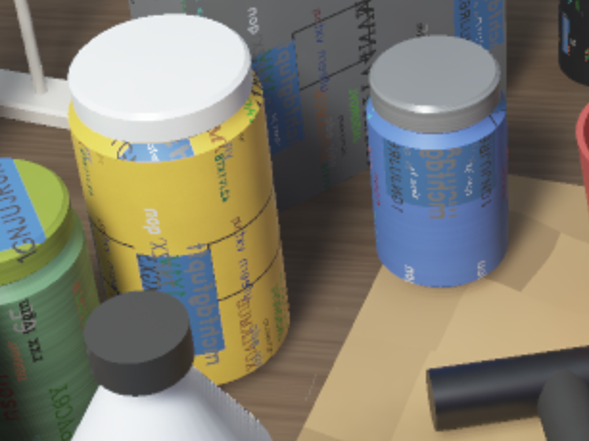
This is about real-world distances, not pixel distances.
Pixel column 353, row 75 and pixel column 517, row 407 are 20 cm apart.
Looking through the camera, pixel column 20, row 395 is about 68 cm away.
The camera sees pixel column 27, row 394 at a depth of 68 cm.
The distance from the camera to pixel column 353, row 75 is 82 cm.
